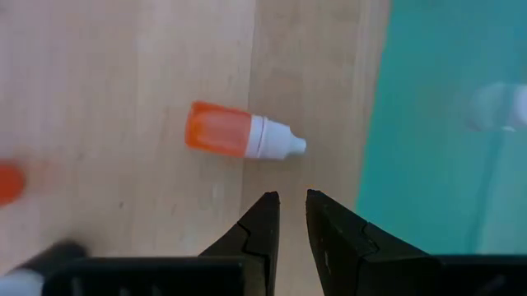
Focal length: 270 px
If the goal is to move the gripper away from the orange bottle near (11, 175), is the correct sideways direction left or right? Right.
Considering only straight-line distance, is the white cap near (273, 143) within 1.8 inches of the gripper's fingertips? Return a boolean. True
